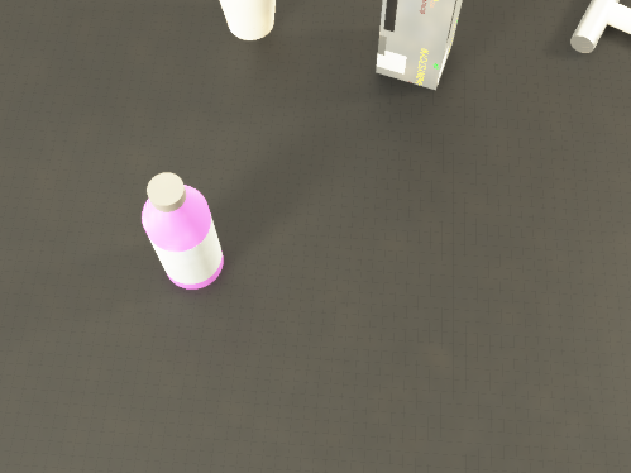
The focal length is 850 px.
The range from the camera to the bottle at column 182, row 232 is 71 cm.
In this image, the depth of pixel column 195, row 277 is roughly 80 cm.
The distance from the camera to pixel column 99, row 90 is 91 cm.
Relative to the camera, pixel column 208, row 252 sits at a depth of 77 cm.
